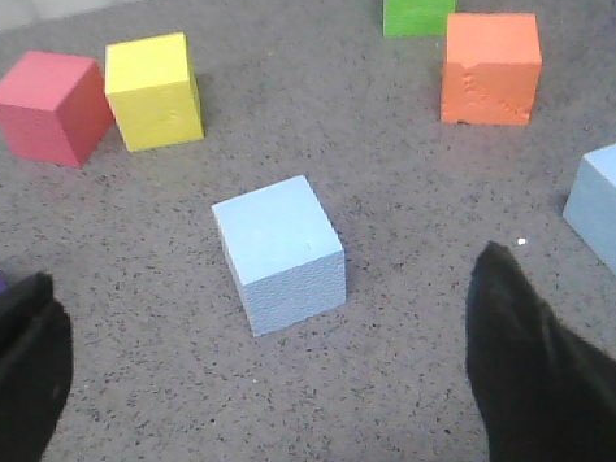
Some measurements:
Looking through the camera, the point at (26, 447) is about 3in away.
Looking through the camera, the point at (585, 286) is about 15in away.
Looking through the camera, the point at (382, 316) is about 15in away.
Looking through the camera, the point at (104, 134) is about 20in away.
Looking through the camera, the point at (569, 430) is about 3in away.
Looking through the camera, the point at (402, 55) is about 21in away.
